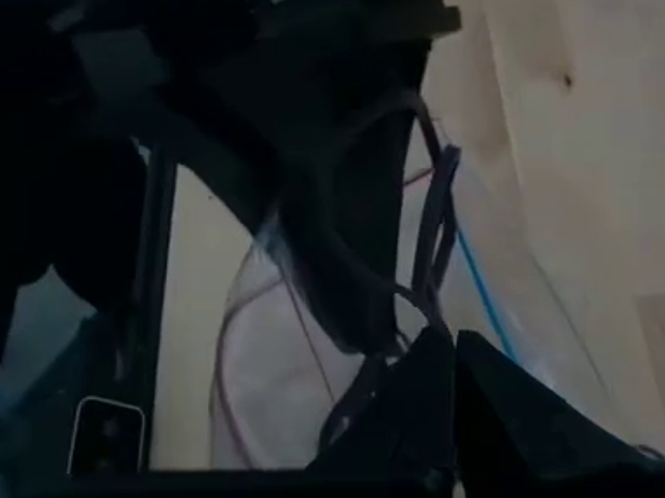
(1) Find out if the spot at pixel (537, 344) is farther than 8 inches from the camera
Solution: Yes
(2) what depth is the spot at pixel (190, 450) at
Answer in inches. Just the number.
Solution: 11.2
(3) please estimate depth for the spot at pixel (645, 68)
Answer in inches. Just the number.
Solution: 11.7
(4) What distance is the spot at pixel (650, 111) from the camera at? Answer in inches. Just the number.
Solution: 11.2
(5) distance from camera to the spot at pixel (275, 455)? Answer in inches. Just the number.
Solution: 10.6
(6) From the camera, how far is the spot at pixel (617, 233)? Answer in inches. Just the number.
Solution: 10.4
